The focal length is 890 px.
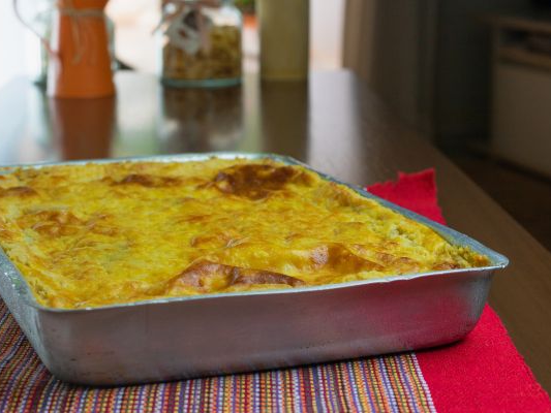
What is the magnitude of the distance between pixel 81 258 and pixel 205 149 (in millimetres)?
773

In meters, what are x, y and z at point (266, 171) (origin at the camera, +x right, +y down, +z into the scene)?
(-0.01, -0.04, 1.02)

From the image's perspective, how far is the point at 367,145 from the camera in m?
1.51

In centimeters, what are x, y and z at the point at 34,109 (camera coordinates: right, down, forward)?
(-48, -19, 178)

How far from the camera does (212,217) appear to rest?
86 cm

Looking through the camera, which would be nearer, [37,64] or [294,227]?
[294,227]

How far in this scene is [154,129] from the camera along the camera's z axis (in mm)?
1630

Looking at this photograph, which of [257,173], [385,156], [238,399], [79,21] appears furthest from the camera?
[79,21]

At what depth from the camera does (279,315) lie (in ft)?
2.05

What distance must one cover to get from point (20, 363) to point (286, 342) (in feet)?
0.68

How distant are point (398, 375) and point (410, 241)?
0.53 feet

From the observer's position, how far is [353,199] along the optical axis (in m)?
0.90

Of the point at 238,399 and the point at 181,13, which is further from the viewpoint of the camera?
the point at 181,13

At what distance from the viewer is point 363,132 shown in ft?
5.28

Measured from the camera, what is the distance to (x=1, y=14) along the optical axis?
2809 mm

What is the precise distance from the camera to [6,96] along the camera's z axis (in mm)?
1907

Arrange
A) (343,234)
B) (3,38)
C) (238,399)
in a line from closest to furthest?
(238,399)
(343,234)
(3,38)

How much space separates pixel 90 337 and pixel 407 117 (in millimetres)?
3708

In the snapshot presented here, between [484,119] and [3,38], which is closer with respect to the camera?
[3,38]

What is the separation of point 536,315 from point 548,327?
0.09 ft

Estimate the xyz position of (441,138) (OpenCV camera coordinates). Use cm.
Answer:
(82, -33, 440)

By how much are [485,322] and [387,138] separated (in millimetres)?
838

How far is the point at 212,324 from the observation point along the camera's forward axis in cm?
61
